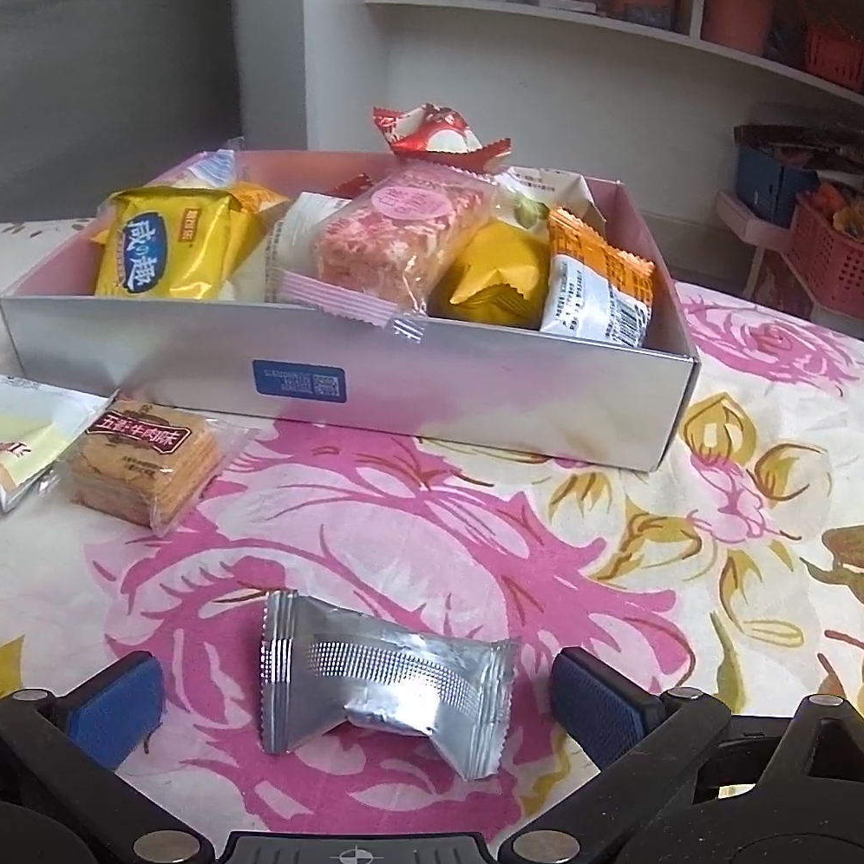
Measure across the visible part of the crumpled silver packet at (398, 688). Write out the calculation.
Real span ≈ 5.7 cm
Opposite edges: (259, 669), (510, 704)
Apparent span = √((510 − 259)² + (704 − 669)²) = 253 px
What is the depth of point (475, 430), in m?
0.21
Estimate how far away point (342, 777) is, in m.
0.14
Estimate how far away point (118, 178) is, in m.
0.73
